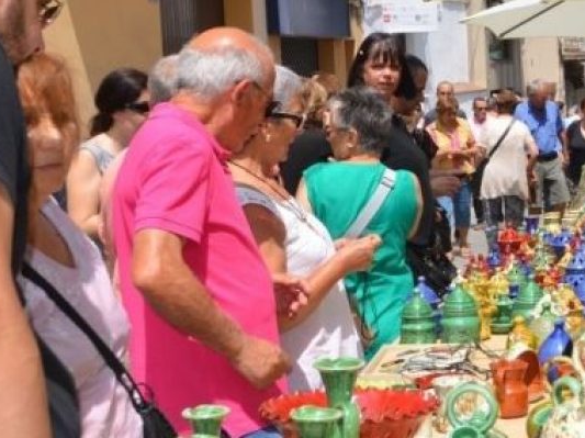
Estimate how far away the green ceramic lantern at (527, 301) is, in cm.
396.7
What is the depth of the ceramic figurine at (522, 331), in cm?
348.3
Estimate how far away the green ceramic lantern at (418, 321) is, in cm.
404.3
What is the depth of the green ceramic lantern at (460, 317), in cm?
391.6
